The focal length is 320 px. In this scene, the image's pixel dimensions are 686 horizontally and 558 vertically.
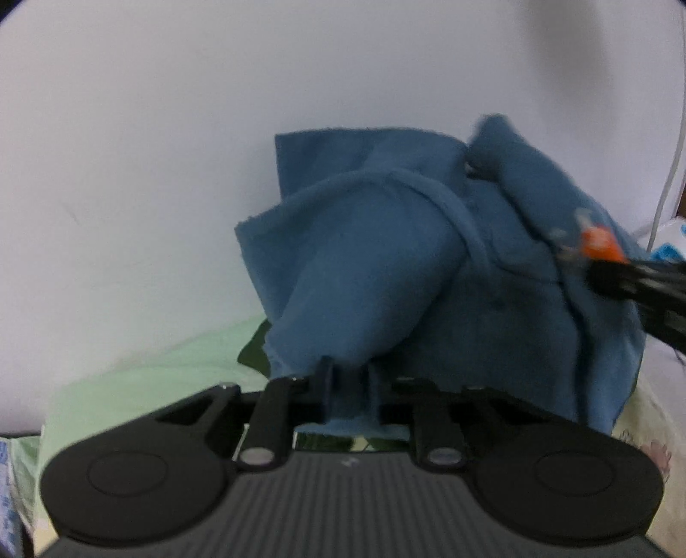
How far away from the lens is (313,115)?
0.281m

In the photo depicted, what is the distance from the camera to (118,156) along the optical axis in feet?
0.780

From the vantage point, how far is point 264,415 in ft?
0.260

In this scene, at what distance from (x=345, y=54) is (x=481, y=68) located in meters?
0.160

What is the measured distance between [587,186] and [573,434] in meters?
0.562

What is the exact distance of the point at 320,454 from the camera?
6.2 cm

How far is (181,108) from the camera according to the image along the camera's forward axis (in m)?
0.236

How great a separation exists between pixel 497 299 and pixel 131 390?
0.394 meters

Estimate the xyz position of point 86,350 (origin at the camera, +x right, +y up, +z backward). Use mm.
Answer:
(-397, -92, -353)

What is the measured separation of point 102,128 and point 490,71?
0.423m

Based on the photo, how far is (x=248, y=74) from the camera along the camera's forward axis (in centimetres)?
23.7

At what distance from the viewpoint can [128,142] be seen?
0.235 meters

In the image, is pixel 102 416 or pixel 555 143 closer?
pixel 102 416

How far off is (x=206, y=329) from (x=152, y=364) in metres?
0.086

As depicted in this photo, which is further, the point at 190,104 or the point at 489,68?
the point at 489,68

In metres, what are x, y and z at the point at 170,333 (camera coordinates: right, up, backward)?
(-0.232, -0.057, -0.364)

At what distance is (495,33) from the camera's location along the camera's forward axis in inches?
10.00

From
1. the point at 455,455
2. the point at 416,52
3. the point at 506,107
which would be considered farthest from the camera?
the point at 506,107

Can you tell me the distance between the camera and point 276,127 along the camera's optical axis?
0.914ft

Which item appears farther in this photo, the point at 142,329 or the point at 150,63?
the point at 142,329

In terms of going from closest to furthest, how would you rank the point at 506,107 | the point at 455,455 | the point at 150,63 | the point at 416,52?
the point at 455,455 → the point at 150,63 → the point at 416,52 → the point at 506,107

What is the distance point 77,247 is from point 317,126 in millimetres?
309

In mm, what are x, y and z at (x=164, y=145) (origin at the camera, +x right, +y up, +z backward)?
(-182, 140, -252)
